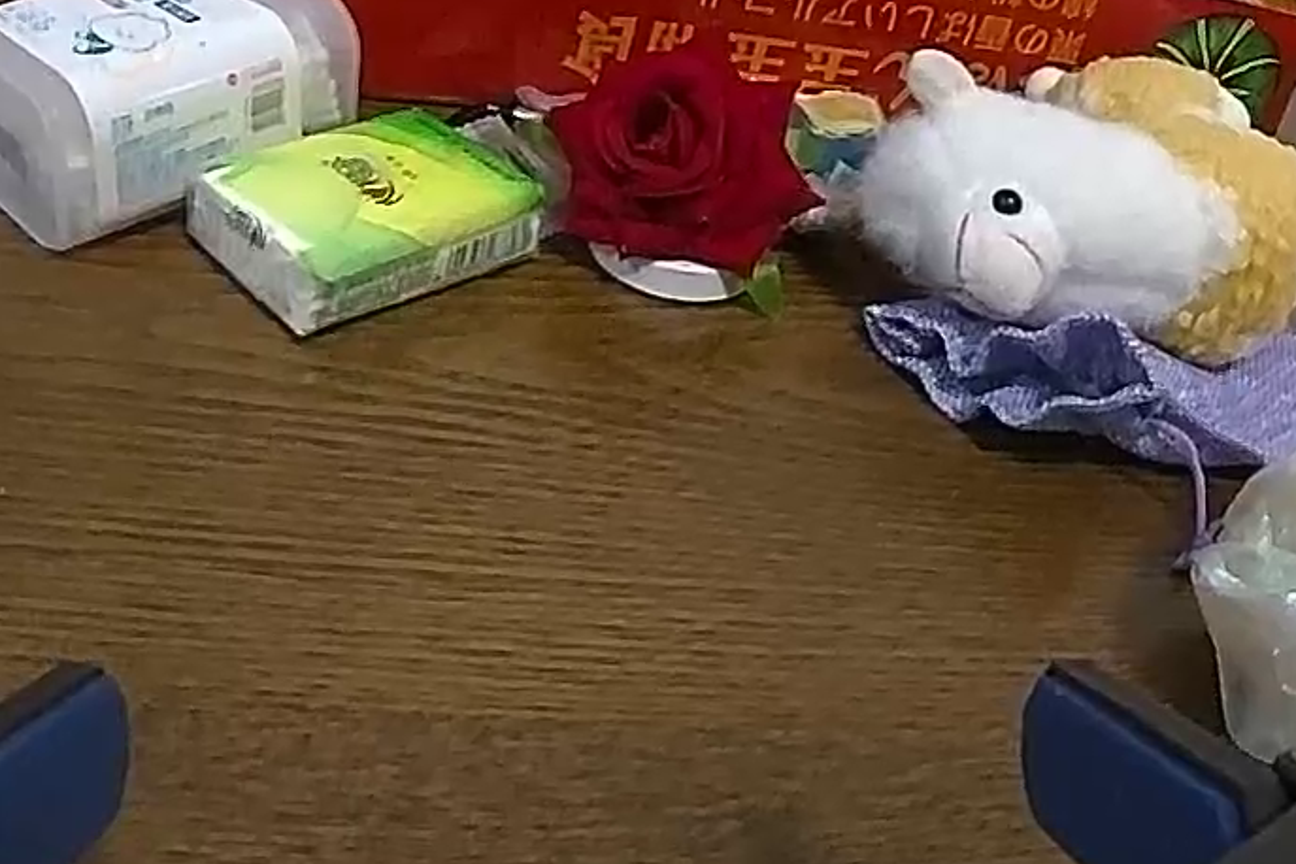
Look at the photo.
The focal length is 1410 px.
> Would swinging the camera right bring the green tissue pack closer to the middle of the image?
no
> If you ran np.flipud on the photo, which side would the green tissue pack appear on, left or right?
left
